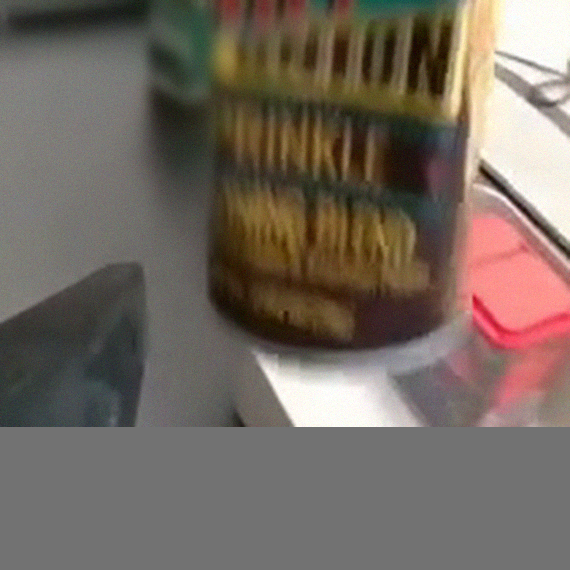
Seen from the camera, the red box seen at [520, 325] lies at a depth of 13.6in.
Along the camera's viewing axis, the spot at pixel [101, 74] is 24.1in out.
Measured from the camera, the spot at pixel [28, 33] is 25.3in away.
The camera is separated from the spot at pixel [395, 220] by 5.5in.
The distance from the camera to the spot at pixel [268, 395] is 13.6in.
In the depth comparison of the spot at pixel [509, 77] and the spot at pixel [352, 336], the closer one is the spot at pixel [352, 336].
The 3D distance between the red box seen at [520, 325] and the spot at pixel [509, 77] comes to 91.1in.
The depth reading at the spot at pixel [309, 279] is 5.8in.
